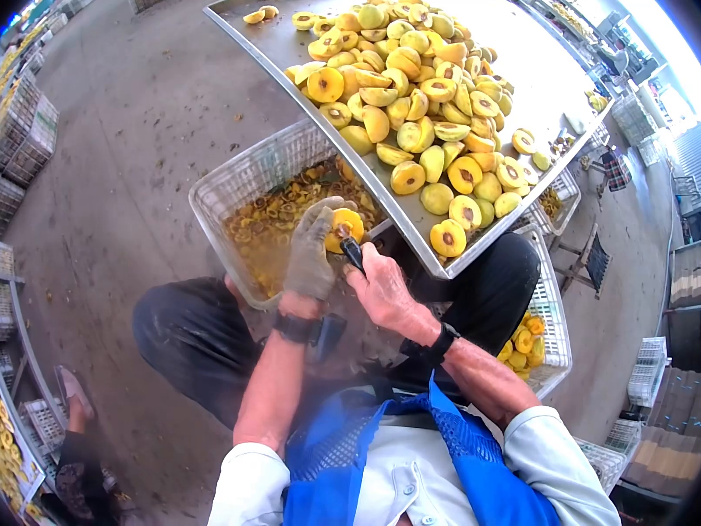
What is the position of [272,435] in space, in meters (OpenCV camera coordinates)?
(-0.105, 0.236, 0.301)

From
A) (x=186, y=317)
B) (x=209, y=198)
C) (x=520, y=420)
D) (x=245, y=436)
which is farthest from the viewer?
(x=209, y=198)

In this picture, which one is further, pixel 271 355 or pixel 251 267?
pixel 251 267

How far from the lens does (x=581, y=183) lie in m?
1.149

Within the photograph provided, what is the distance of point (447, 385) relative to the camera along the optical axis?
41.1 cm

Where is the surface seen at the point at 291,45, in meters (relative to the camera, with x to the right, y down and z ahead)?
(-0.151, -0.583, 0.532)

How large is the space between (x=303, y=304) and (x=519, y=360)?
800 millimetres

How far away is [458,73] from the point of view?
16.74 inches

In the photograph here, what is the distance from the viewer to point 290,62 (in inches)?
20.30

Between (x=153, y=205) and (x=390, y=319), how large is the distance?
3.075 feet

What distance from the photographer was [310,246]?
0.362 m

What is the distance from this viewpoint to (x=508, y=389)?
289mm

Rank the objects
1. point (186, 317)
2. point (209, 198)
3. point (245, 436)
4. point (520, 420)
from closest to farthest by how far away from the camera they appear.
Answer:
1. point (520, 420)
2. point (245, 436)
3. point (186, 317)
4. point (209, 198)

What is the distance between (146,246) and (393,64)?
3.040ft

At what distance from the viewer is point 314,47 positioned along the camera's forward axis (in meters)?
0.476

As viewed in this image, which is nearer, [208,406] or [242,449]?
[242,449]

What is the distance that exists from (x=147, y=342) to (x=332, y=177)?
29.49 inches

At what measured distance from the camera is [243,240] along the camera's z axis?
0.735 metres

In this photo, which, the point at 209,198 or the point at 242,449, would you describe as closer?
the point at 242,449

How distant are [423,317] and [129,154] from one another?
1.273m

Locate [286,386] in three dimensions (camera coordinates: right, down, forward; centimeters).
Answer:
(-8.7, 17.0, 33.5)

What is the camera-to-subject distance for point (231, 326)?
40.9 cm

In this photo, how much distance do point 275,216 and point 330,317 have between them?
1.734 feet
